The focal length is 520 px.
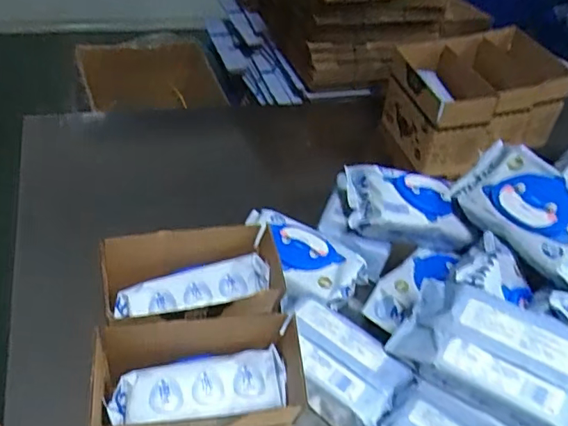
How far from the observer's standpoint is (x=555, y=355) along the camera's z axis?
0.56 meters

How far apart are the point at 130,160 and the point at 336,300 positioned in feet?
3.41

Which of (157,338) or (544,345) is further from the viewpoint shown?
(544,345)

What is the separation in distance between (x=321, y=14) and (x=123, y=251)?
68.4 cm

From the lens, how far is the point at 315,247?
737mm

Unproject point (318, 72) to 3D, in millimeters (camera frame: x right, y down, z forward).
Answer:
(69, -298, 1141)

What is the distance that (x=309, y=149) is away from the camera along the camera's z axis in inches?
52.77

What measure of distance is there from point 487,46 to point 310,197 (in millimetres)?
588

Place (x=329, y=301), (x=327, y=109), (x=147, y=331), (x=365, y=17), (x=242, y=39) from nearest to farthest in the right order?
(x=147, y=331) < (x=329, y=301) < (x=365, y=17) < (x=327, y=109) < (x=242, y=39)

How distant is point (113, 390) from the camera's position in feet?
1.66

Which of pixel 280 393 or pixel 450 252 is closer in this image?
pixel 280 393

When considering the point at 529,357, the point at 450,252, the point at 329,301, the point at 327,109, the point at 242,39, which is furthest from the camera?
the point at 242,39

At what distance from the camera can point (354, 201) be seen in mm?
766

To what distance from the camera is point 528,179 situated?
0.69 meters

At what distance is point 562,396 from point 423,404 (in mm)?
137

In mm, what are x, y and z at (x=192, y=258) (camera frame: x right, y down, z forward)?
(-112, 56, 620)

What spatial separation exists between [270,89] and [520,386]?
3.211ft

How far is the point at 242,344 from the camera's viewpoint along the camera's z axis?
546 mm

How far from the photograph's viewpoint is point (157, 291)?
0.59 metres

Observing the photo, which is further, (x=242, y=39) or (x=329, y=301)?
(x=242, y=39)

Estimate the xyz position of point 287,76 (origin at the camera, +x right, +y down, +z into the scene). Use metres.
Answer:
(0.005, -0.336, 1.318)

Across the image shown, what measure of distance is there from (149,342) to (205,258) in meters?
0.15

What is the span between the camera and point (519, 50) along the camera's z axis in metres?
1.15
